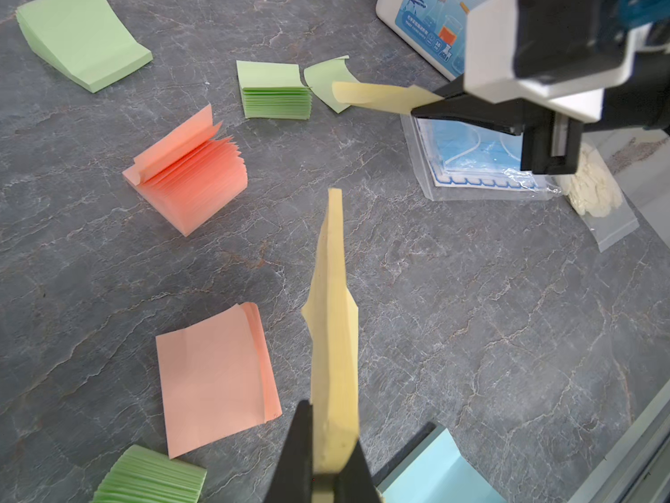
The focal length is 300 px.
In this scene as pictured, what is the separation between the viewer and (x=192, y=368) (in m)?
0.208

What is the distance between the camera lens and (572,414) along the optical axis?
312 mm

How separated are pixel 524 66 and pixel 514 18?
0.017 metres

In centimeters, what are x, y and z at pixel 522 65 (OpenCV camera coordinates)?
(7.3, -6.9, 12.1)

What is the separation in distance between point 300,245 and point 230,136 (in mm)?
136

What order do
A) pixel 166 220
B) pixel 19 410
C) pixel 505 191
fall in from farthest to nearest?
pixel 505 191, pixel 166 220, pixel 19 410

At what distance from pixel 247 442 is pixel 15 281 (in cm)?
20.0

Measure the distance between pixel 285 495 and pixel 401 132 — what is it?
0.401 metres

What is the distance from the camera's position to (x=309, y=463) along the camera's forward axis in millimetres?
69

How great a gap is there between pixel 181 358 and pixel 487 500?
0.245 meters

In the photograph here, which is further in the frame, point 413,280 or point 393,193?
point 393,193

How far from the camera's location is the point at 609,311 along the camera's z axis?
388mm

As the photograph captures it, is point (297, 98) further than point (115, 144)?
Yes

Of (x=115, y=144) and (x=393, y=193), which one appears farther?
(x=393, y=193)

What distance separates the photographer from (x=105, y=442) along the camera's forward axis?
18.9 centimetres

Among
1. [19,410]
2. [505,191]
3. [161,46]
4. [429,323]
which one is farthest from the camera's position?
[505,191]

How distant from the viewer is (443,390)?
0.910 ft

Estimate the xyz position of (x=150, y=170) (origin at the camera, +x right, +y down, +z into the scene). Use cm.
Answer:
(-14.6, -6.0, 22.7)

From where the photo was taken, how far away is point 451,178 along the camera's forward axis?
1.272 feet

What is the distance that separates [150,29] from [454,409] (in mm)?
496

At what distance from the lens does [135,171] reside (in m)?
0.246

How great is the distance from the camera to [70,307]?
209 mm

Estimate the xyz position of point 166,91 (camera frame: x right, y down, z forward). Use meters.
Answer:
(-0.180, -0.160, 0.309)
